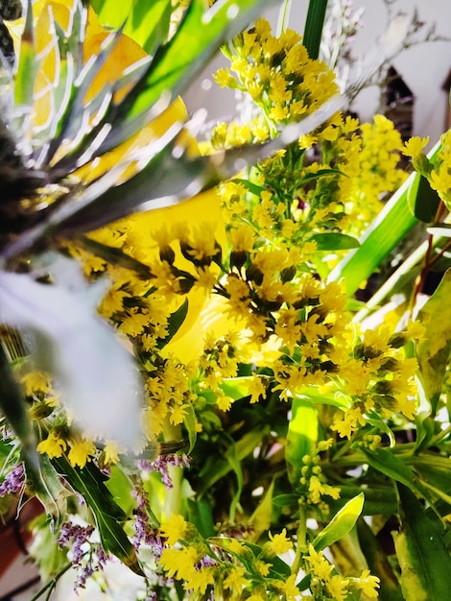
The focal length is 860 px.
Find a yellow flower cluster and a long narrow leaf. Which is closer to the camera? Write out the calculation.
Yellow flower cluster: at (224, 564), depth ~ 37.1 cm
Long narrow leaf: at (379, 237), depth ~ 45.5 cm
Depths: 37.1 < 45.5
Answer: yellow flower cluster
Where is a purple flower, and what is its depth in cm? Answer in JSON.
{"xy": [144, 524], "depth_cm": 38.9}
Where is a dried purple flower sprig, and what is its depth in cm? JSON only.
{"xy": [83, 551], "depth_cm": 42.4}
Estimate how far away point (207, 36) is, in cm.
30.5
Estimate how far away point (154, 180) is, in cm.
29.7
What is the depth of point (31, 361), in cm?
31.0
